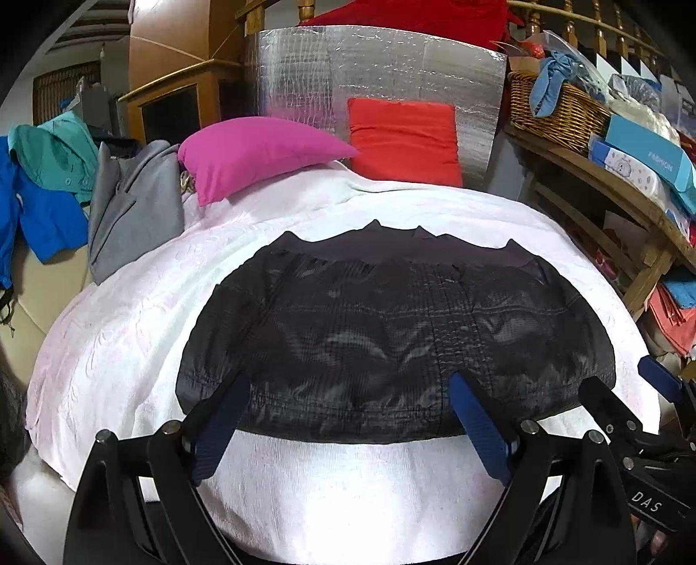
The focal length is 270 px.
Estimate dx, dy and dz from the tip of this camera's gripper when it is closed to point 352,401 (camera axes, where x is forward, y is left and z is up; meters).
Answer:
(0.056, -0.005, -0.041)

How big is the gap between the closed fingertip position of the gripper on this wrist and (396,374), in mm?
87

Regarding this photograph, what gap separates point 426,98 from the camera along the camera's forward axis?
2.469ft

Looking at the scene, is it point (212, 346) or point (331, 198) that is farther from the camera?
point (331, 198)

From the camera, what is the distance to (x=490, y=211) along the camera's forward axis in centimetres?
61.2

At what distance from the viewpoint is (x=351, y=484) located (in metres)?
0.187

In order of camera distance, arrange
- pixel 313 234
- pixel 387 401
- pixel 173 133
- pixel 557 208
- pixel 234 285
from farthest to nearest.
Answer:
1. pixel 557 208
2. pixel 173 133
3. pixel 313 234
4. pixel 234 285
5. pixel 387 401

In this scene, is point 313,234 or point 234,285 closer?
point 234,285

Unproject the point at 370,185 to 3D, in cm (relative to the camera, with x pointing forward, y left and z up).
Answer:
(67.5, -6.6, 30.6)

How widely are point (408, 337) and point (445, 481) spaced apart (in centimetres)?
13.9

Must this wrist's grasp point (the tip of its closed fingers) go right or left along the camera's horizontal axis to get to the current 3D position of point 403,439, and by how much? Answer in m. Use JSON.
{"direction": "right", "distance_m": 0.045}

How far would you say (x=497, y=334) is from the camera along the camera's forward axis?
0.233m

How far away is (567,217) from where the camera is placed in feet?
2.556

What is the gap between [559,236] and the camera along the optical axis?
554mm

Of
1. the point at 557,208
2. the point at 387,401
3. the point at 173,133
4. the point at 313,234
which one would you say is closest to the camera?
the point at 387,401

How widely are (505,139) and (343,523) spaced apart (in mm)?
1271

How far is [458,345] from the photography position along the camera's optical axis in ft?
0.728

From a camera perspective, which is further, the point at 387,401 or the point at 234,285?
the point at 234,285

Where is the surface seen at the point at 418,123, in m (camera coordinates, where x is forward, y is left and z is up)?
(0.767, -0.255, 0.613)

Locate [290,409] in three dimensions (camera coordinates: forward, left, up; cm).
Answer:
(18.3, 4.1, -8.2)

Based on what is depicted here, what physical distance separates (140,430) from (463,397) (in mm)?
302

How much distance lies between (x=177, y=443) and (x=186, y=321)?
11.79 inches

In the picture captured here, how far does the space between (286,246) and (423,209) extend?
364 millimetres

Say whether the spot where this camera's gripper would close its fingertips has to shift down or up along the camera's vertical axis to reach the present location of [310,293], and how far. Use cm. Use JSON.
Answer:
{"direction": "up", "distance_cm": 4.1}

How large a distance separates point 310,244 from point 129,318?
0.311 meters

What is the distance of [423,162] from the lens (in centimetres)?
77.0

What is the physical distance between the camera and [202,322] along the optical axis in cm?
22.9
